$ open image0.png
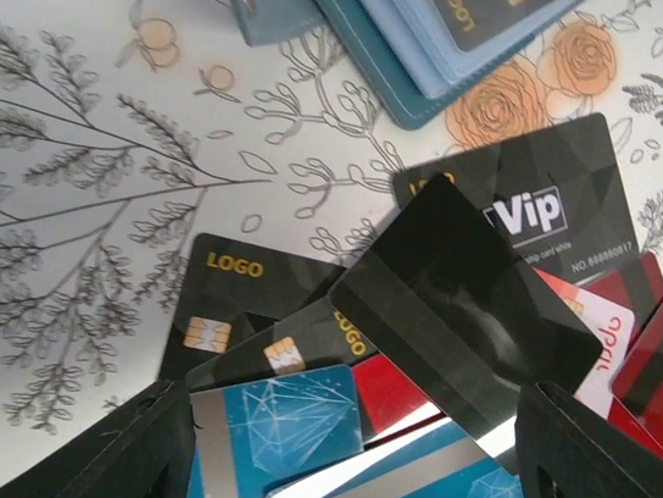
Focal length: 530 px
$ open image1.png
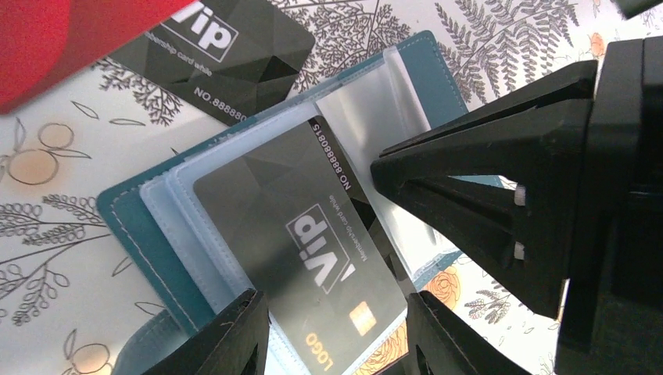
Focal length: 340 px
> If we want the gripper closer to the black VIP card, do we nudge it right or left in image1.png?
Left
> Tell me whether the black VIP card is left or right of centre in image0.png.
Right
